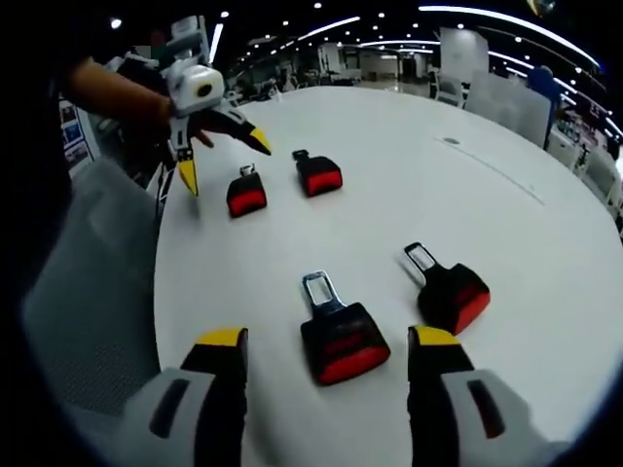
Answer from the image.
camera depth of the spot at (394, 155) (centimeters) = 31.9
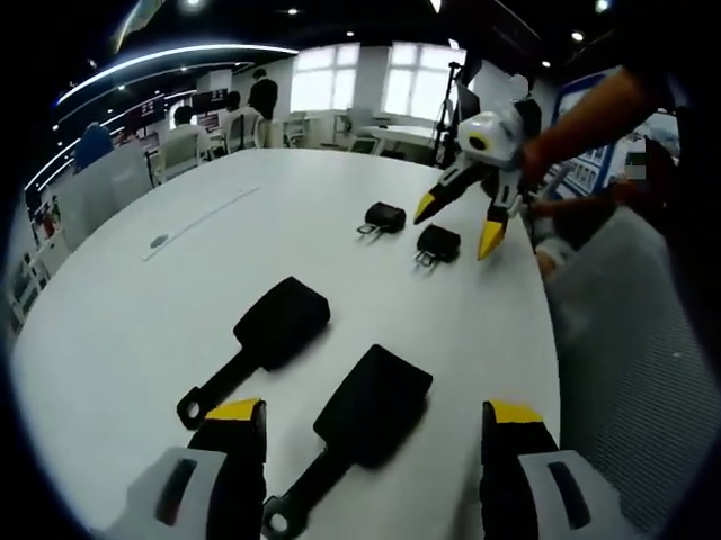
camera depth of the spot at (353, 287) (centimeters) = 24.1
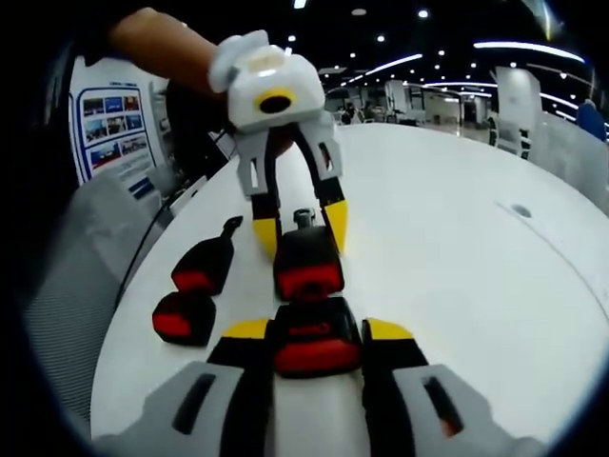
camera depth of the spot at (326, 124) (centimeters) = 15.9
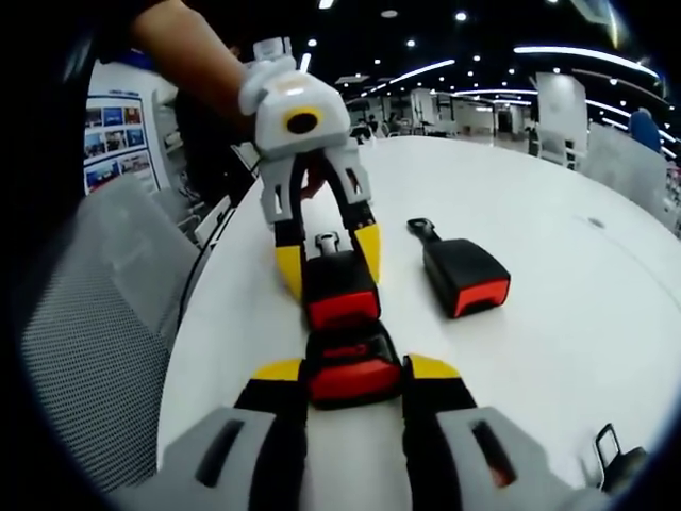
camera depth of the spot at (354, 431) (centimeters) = 9.3
